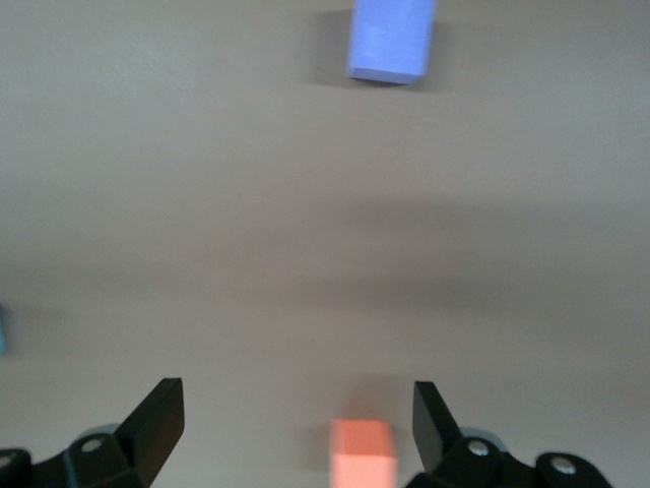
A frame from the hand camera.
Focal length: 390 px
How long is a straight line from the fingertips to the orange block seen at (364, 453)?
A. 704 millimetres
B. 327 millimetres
B
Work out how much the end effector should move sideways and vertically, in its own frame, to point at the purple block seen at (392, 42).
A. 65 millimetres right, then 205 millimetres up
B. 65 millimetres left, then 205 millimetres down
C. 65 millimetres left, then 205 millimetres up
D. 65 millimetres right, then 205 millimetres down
A
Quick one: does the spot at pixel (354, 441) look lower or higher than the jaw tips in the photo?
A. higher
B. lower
B
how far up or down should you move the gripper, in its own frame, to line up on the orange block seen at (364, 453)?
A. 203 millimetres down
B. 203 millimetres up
A
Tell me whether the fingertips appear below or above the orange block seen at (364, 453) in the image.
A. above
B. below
A
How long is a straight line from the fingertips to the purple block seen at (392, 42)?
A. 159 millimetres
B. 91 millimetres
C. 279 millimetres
C
